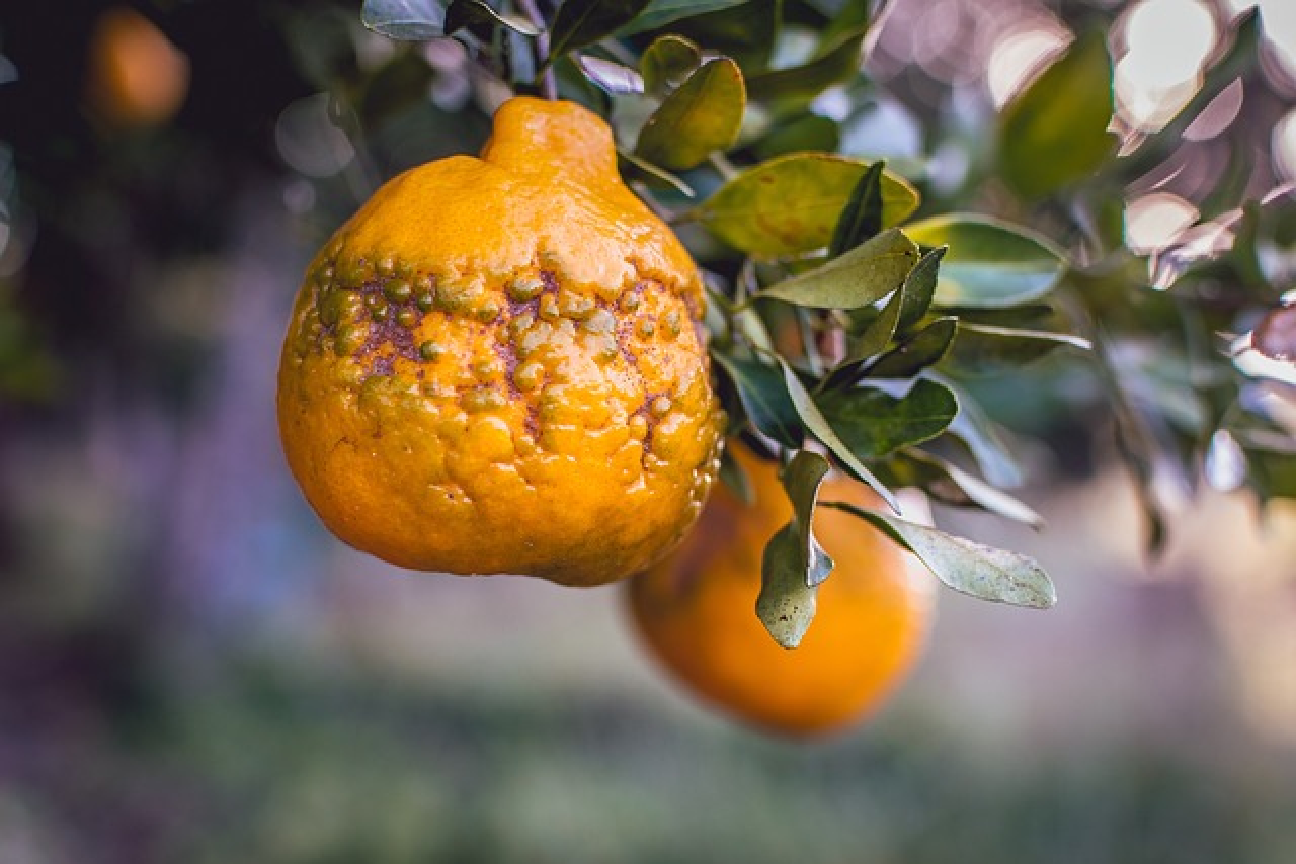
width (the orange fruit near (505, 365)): 2.9 in
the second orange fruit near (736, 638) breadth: 2.4 in
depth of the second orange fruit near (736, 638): 15.6 in
